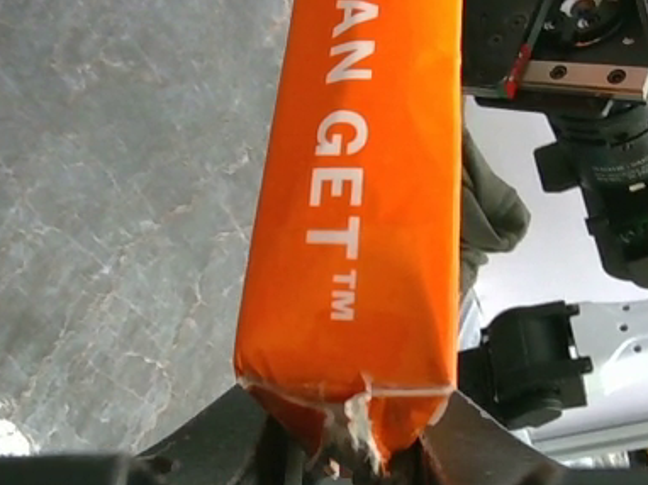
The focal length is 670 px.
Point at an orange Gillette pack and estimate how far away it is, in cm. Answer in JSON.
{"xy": [346, 348], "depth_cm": 6.8}
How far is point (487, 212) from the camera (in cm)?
65.4
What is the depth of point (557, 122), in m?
0.28
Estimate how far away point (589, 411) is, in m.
0.86
